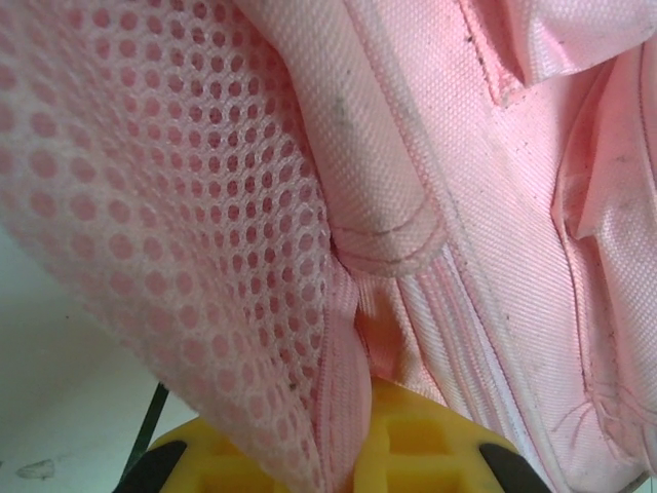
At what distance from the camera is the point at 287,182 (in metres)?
0.07

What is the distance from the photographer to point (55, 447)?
95 millimetres

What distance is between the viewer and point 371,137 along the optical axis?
2.62 inches

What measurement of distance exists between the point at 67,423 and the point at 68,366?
1.3 centimetres

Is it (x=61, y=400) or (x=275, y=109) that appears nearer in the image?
(x=275, y=109)

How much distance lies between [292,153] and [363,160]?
1.3cm

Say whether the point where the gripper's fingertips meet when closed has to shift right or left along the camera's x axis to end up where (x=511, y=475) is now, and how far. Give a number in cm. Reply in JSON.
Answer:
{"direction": "right", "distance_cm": 2.4}

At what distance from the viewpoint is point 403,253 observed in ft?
0.24

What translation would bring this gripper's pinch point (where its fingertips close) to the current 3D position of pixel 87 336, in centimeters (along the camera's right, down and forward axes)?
(-6.2, -1.2, 0.8)

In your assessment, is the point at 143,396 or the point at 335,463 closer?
the point at 335,463

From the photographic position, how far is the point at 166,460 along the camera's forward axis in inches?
2.34

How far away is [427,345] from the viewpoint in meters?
0.09

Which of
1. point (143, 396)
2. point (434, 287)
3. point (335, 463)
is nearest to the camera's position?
point (335, 463)

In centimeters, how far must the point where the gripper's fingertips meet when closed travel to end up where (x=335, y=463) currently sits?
3.2

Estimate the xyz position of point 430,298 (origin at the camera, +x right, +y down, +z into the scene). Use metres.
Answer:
(0.022, 0.011, 0.088)

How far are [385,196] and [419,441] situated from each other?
0.04 metres

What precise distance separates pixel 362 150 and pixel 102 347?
0.08 m

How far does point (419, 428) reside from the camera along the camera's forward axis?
70 mm

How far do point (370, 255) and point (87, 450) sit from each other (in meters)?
0.09

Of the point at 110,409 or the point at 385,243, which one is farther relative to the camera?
the point at 110,409

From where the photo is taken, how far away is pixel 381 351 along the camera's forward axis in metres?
0.09

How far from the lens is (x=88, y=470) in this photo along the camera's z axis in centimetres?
9.8

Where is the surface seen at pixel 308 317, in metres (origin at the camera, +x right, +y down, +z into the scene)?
(-0.003, 0.012, 0.069)

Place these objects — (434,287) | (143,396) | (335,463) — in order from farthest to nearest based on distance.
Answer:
(143,396)
(434,287)
(335,463)

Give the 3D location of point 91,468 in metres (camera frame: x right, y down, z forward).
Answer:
(-0.058, 0.054, 0.099)
